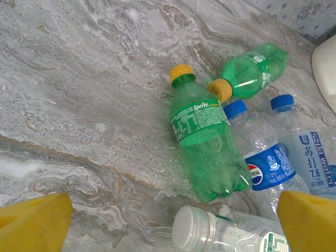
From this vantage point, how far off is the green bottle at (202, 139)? Around 207 millimeters.
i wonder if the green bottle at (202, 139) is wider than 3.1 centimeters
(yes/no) Yes.
